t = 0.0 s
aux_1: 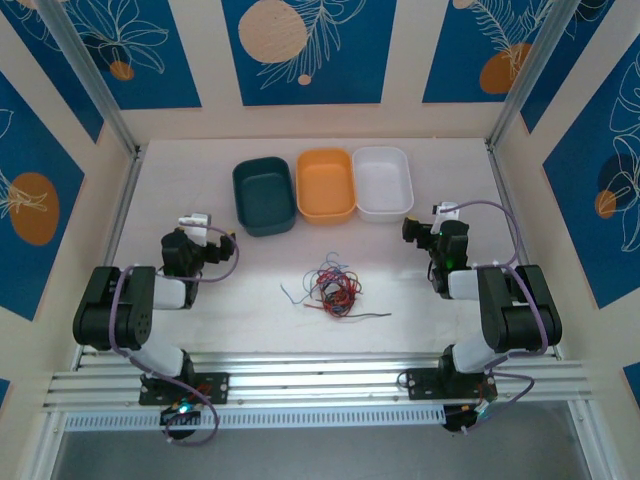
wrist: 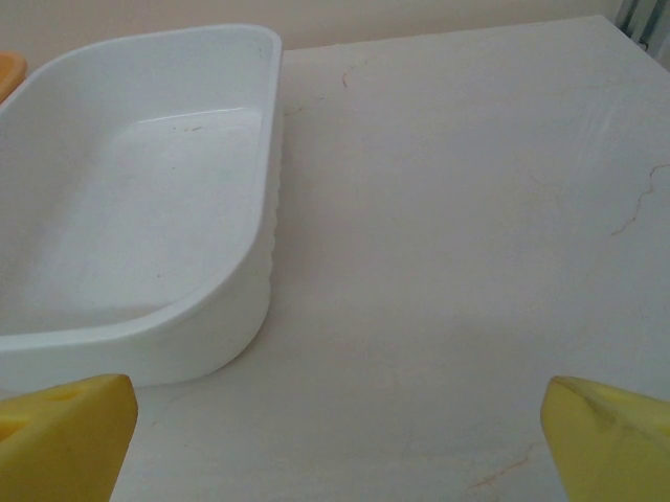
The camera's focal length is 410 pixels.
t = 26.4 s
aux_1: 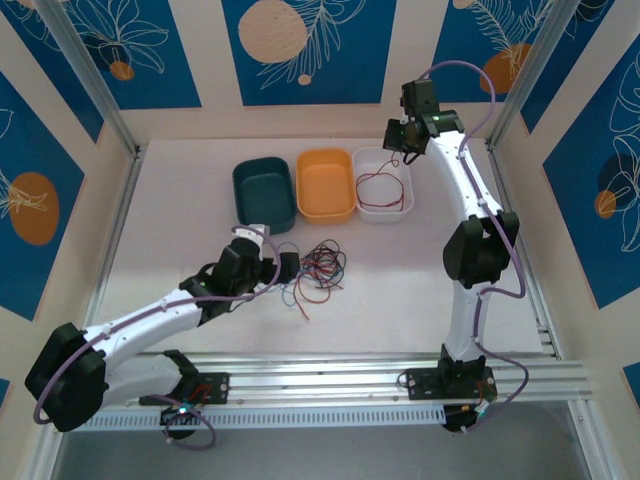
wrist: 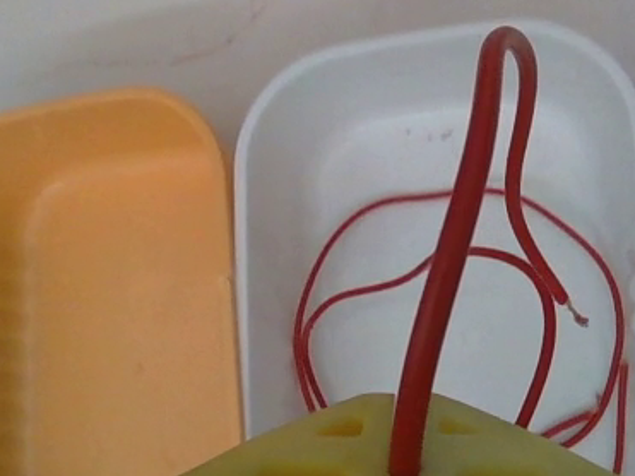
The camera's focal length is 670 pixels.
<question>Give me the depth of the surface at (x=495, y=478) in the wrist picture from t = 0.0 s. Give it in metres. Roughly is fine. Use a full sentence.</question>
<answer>The surface at (x=495, y=478) in the wrist picture from t = 0.0 s lies at roughly 0.15 meters from the camera.</answer>
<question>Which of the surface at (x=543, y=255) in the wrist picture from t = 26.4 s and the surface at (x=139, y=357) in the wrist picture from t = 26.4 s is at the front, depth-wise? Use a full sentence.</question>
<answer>The nearer to the camera, of the surface at (x=543, y=255) in the wrist picture from t = 26.4 s and the surface at (x=139, y=357) in the wrist picture from t = 26.4 s, is the surface at (x=543, y=255) in the wrist picture from t = 26.4 s.</answer>
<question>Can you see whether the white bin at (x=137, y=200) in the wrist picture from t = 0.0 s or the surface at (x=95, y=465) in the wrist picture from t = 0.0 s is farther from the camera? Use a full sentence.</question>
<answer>Between the white bin at (x=137, y=200) in the wrist picture from t = 0.0 s and the surface at (x=95, y=465) in the wrist picture from t = 0.0 s, the more distant from the lens is the white bin at (x=137, y=200) in the wrist picture from t = 0.0 s.</answer>
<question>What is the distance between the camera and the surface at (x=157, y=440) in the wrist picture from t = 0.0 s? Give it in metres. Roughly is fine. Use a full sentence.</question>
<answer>The z-distance from the camera to the surface at (x=157, y=440) in the wrist picture from t = 0.0 s is 0.17 meters.</answer>
